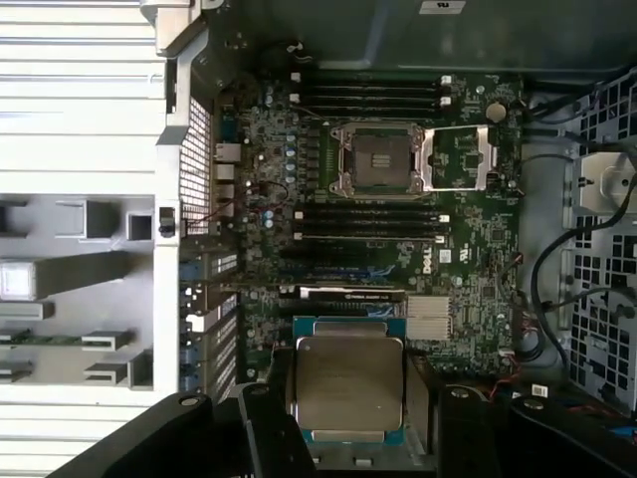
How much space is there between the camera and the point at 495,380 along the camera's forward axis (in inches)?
14.77

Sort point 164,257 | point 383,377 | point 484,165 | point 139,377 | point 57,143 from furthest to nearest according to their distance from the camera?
point 57,143 → point 139,377 → point 484,165 → point 164,257 → point 383,377

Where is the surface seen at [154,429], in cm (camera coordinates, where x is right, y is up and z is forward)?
(-3.7, -4.2, 8.7)

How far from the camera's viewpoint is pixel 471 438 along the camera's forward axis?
3.37 inches

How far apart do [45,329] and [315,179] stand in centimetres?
33.8

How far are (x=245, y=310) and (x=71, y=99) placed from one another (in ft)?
0.979

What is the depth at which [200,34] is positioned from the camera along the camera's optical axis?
0.264 metres

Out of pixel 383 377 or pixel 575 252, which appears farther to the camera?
pixel 575 252

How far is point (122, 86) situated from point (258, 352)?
32.0 centimetres

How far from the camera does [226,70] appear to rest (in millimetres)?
328

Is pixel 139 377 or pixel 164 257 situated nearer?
pixel 164 257

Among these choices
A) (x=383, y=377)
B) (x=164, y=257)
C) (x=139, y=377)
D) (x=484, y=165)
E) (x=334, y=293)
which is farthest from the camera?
(x=139, y=377)

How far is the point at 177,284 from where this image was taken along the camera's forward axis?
0.840ft

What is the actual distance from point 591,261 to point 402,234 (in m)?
0.185

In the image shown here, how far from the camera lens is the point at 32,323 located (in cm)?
42.7

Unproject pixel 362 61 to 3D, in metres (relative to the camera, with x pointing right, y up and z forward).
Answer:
(0.043, 0.179, 0.384)

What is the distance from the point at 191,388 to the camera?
0.944 feet

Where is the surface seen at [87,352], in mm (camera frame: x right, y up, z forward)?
(-254, -118, 427)

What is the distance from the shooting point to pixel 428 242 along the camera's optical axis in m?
0.402

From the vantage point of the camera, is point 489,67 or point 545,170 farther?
point 545,170

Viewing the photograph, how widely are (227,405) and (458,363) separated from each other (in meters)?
0.350

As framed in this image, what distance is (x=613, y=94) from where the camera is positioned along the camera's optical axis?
1.180 feet

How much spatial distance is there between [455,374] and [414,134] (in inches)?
9.81
